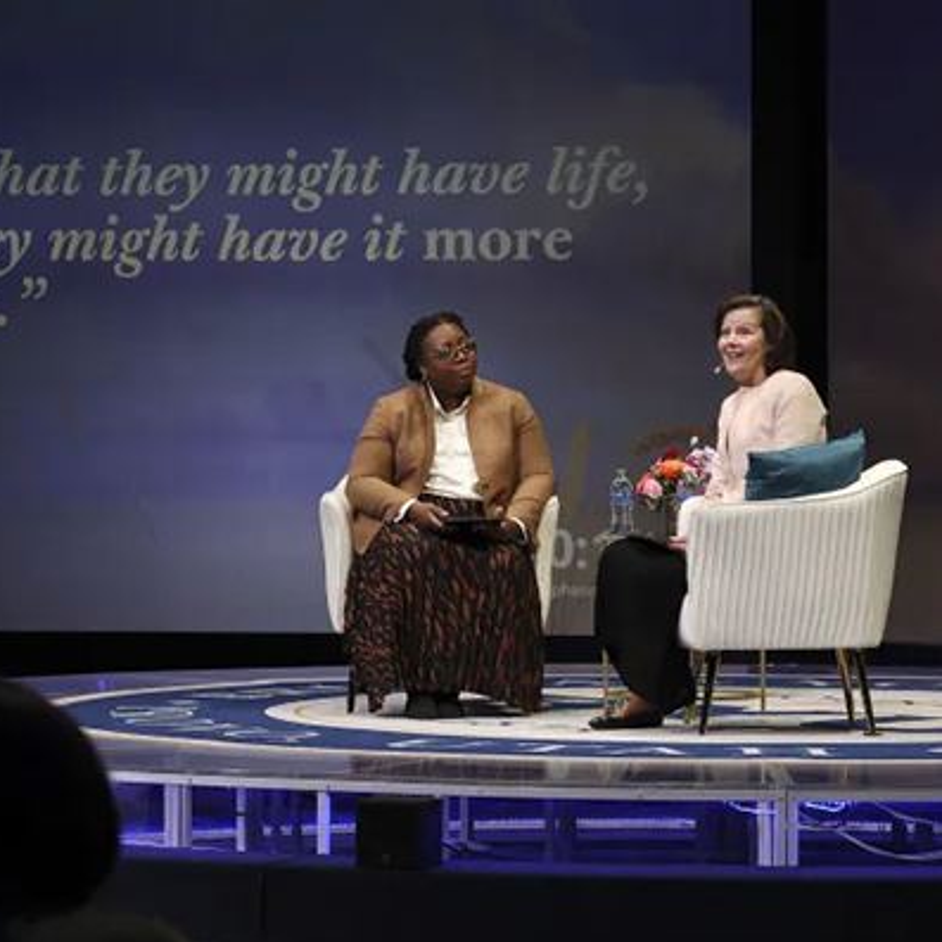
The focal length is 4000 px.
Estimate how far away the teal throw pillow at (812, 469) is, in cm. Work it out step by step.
Endpoints: (745, 481), (864, 457)
Real span ≈ 30.6 cm
Apparent span = √((864 − 745)² + (481 − 457)²) = 121 px
Depth = focal length × real span ÷ apparent span = 4000 × 30.6 ÷ 121 = 1011.6 cm
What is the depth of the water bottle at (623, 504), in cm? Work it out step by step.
Endpoints: (622, 467), (622, 534)
Real span ≈ 21.0 cm
Apparent span = 534 − 467 = 67 px
Depth = focal length × real span ÷ apparent span = 4000 × 21.0 ÷ 67 = 1253.7 cm
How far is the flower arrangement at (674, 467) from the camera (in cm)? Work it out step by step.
Endpoints: (707, 445), (652, 508)
Real span ≈ 24.4 cm
Apparent span = √((707 − 652)² + (508 − 445)²) = 84 px
Depth = focal length × real span ÷ apparent span = 4000 × 24.4 ÷ 84 = 1161.9 cm
